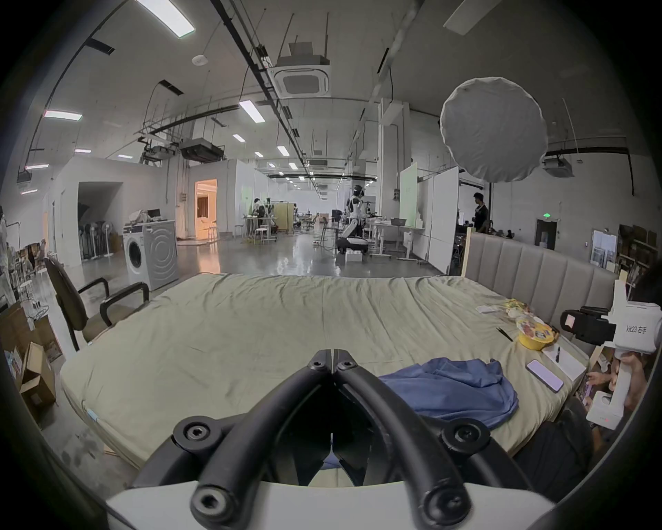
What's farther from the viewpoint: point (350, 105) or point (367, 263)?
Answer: point (350, 105)
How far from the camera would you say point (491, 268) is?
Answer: 1.00 m
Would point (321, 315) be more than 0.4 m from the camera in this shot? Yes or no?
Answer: yes
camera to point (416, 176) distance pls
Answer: 3.65 m
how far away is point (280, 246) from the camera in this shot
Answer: 5.18 m
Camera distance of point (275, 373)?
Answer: 0.44 m
